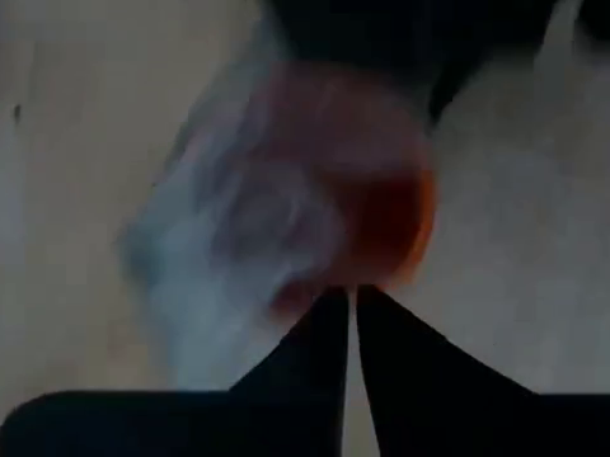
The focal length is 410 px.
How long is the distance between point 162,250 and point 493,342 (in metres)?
0.217

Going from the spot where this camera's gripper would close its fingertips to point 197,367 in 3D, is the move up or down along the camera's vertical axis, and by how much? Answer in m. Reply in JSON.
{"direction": "down", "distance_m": 0.074}

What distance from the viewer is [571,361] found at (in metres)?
0.255

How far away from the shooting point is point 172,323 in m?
0.269

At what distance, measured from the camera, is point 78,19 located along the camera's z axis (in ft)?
0.779

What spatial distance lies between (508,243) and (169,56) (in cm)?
22.8

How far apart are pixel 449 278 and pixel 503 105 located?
10.5 centimetres

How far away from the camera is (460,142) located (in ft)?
0.771

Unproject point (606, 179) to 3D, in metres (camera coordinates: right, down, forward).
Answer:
(0.174, -0.028, 0.233)

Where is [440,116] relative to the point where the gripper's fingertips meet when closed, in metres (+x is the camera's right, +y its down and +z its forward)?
(0.065, -0.083, 0.124)

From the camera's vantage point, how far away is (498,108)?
23.0 cm

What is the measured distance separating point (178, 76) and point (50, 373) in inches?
8.66

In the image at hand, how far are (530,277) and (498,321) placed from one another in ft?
0.110

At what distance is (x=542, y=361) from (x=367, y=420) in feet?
0.389

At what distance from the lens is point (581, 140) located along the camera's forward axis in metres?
0.230

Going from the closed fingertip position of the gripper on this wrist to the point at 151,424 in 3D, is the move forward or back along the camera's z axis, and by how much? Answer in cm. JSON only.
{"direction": "back", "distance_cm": 7.6}

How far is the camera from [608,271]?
0.243 meters

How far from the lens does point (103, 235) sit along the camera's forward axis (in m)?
0.262

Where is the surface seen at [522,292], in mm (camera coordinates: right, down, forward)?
(134, 39, 249)

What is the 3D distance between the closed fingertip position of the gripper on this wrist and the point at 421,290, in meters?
0.157

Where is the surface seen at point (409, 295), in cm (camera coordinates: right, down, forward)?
(6.5, 4.2, 25.4)

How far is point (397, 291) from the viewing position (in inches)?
10.02
